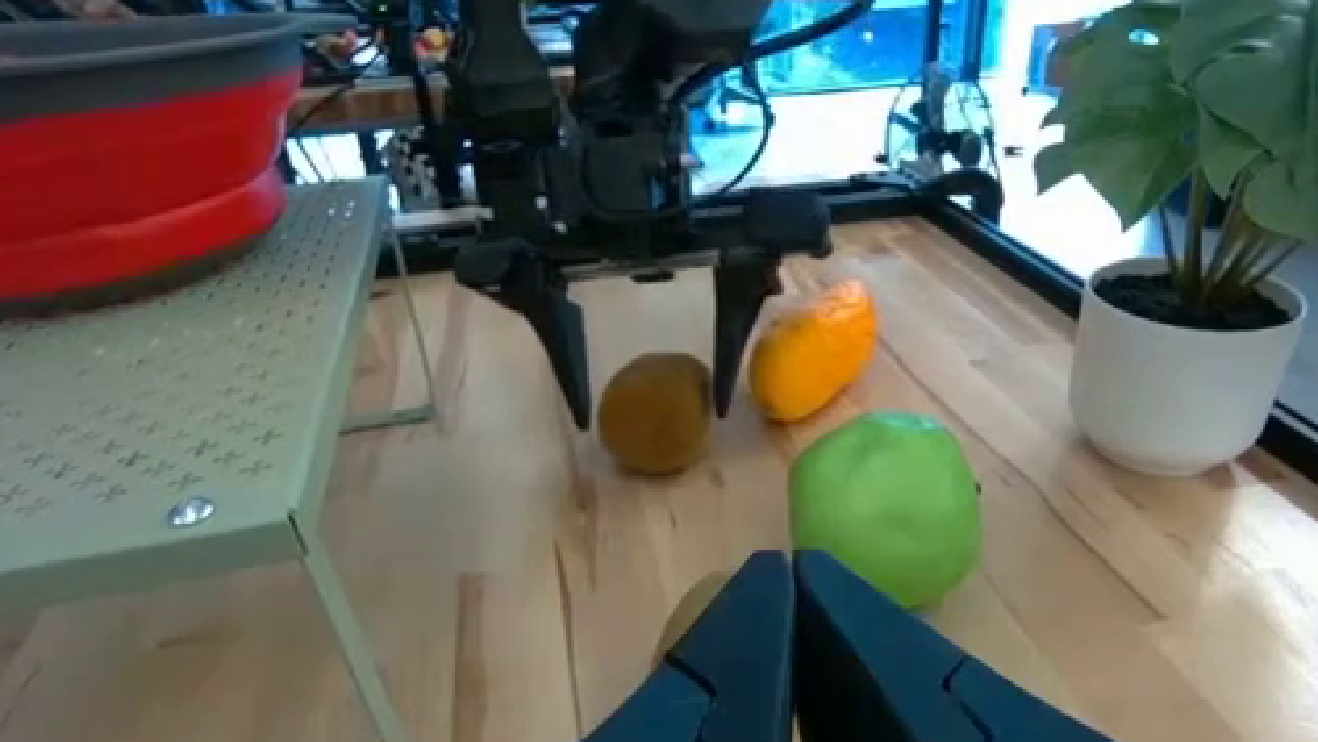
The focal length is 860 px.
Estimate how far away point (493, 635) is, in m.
0.347
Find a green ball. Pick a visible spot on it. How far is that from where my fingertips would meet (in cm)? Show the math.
Where the fingertips would meet: pixel (805, 595), depth ~ 10.9 cm
Green ball: pixel (882, 495), depth ~ 30.9 cm
Ahead = object depth - fingertip depth = 30.9 - 10.9 = 20.0 cm
Right of the fingertips ~ 4.7 cm
Down from the fingertips ~ -0.2 cm
Straight-line distance = sqrt(ahead**2 + right**2 + down**2) = sqrt(20.0**2 + 4.7**2 + (-0.2)**2) = 20.5 cm
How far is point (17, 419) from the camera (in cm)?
23.2
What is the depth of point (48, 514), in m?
0.192
